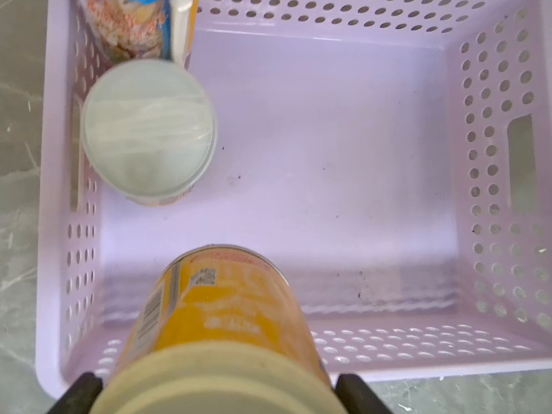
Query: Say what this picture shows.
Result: It shows a top-down view of a light purple basket holding a few packaged goods, with a yellow-orange container at the gripper in the foreground.
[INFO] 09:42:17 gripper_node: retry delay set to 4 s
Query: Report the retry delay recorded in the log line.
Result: The retry delay was set to 4 s.
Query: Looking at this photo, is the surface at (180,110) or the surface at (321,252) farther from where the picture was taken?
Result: the surface at (321,252)
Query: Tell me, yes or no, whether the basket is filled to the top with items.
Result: No, it's mostly empty.
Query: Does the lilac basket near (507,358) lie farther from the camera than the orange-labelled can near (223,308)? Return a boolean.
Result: true
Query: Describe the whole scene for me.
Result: A pale purple plastic basket with perforated sides sits on a grey, marble-like surface. On its left side are a container with a whitish lid and a colourful package, and much of the basket floor is empty. In the foreground, a yellow-orange cylindrical container with a pale lid is close to the camera, between dark gripper tips.
